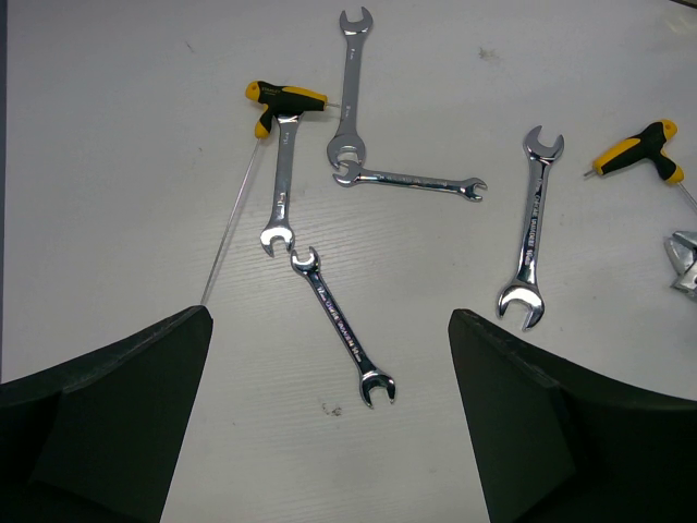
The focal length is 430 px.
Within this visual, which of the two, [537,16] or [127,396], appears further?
[537,16]

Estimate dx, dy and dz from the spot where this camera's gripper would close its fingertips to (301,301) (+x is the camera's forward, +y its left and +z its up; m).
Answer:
(0.212, 0.030, -0.011)

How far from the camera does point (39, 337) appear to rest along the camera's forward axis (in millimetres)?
369

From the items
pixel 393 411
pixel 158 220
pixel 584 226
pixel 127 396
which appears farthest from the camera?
pixel 158 220

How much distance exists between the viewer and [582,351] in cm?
34.0

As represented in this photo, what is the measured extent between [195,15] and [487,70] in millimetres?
298

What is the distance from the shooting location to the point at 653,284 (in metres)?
0.347

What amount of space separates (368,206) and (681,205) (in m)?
0.268

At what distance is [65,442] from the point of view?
7.4 cm

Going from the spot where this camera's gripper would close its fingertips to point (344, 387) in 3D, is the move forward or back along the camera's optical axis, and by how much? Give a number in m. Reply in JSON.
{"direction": "forward", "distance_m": 0.195}

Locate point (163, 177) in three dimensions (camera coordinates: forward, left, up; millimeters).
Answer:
(394, 167, 85)

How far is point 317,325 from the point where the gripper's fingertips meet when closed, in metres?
0.210

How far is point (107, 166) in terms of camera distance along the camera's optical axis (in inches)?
15.77

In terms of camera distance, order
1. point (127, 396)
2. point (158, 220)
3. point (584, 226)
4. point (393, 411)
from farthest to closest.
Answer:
point (158, 220)
point (584, 226)
point (393, 411)
point (127, 396)

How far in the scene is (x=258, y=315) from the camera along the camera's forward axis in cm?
36.1

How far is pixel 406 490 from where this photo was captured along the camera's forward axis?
32.5 centimetres

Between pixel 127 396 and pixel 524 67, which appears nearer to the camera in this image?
pixel 127 396

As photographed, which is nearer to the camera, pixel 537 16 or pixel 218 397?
pixel 218 397

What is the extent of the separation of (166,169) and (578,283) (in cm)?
37.9

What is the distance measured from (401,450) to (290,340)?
0.407 feet

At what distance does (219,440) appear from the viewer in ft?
1.119

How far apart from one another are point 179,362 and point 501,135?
35.5 cm

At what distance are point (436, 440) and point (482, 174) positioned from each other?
228mm

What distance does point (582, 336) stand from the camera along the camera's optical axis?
342mm

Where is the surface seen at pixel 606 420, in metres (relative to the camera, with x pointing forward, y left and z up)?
(0.061, -0.038, -0.022)

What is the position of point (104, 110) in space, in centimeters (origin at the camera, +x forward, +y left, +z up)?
(41.4, 23.5, 15.5)

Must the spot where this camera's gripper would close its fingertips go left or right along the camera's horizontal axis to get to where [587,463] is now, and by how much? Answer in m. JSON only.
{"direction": "right", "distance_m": 0.044}
